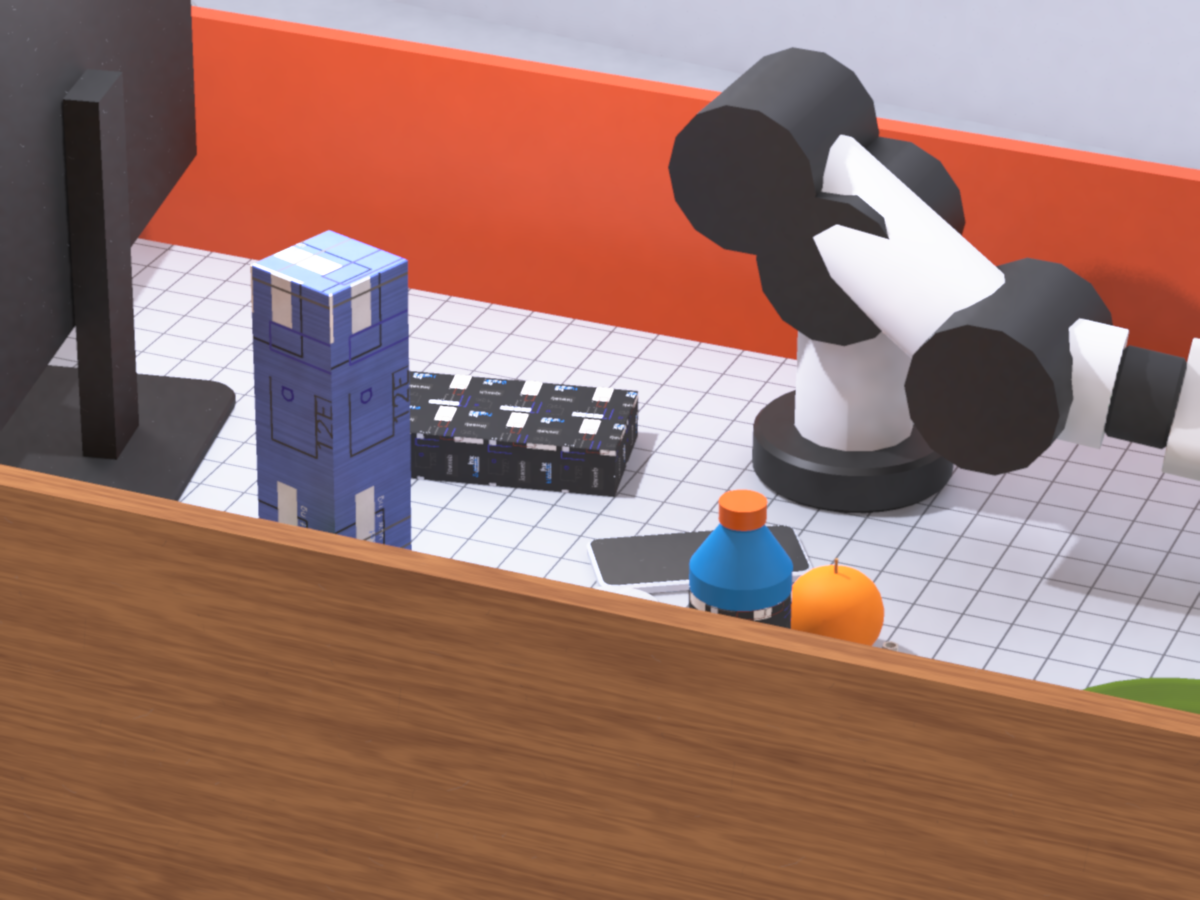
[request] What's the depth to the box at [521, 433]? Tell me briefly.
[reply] 2.85 m from the camera.
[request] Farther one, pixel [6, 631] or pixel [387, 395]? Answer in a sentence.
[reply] The farther one is pixel [387, 395].
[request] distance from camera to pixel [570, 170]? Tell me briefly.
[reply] Close to 3.15 m.
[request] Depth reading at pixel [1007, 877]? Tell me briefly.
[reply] About 2.00 m from the camera.
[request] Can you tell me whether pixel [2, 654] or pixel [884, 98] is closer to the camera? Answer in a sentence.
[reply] The nearer one is pixel [2, 654].
